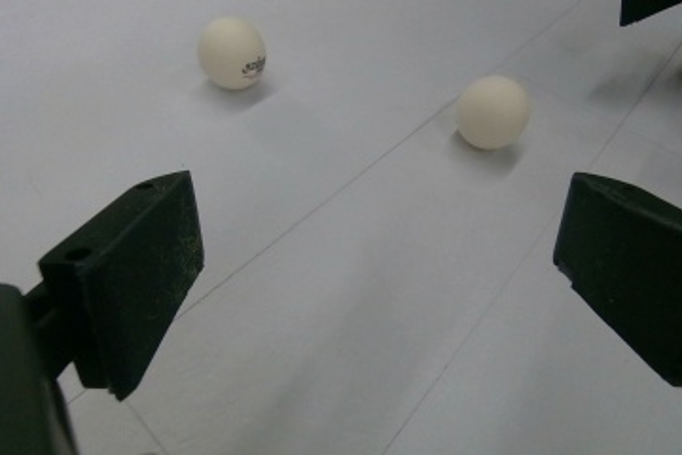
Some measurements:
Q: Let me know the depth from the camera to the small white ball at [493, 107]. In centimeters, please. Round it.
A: Maybe 22 centimeters.
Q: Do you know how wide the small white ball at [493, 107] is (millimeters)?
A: Looks like 38 millimeters.
